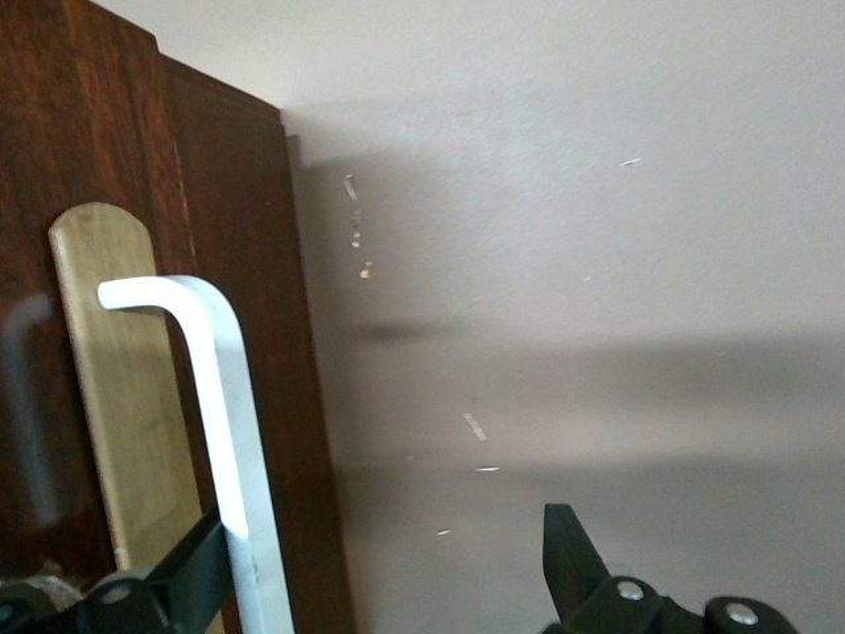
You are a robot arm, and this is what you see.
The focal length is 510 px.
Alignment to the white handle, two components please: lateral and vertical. 4.4cm to the left and 6.8cm up.
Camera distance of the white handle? Maybe 12.5cm.
